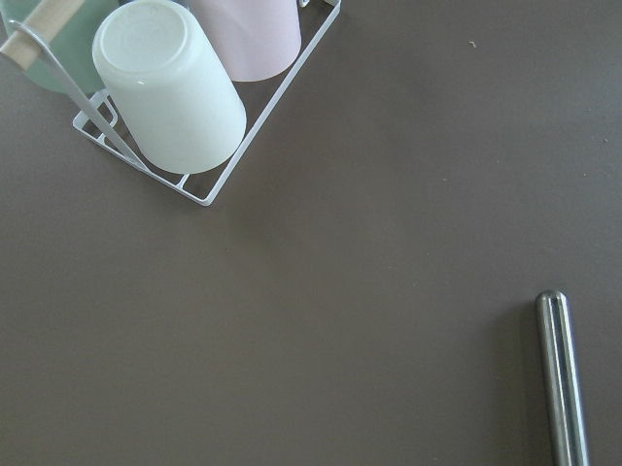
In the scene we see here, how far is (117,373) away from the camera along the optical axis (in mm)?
352

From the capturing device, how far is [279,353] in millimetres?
359

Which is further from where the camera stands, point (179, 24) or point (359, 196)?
point (359, 196)

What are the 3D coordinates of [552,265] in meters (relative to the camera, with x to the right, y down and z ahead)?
(0.205, 0.025, 0.383)

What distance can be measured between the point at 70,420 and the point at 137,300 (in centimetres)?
10.1

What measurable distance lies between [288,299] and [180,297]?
0.087 m

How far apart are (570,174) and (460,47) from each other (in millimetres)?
154

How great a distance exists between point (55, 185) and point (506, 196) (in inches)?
15.23

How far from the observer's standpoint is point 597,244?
389 millimetres

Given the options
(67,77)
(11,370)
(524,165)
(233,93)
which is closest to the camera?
(67,77)

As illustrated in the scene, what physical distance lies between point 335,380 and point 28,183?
30.3cm

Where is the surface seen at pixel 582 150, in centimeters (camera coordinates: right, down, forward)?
(24.5, -7.7, 40.7)

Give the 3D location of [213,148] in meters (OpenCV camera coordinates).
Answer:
(-0.062, -0.055, 0.284)

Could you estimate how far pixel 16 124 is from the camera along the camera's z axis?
39.2 centimetres

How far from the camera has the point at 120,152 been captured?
0.387 metres

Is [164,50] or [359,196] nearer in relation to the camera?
[164,50]

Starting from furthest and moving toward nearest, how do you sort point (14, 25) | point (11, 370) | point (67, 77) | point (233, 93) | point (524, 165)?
1. point (524, 165)
2. point (11, 370)
3. point (233, 93)
4. point (67, 77)
5. point (14, 25)

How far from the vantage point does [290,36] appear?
302 millimetres

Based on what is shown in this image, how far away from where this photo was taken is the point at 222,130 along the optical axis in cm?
27.9

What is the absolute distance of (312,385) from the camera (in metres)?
0.355

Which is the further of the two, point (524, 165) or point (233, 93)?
point (524, 165)

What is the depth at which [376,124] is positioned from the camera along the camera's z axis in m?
0.404

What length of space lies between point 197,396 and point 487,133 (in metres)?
0.333
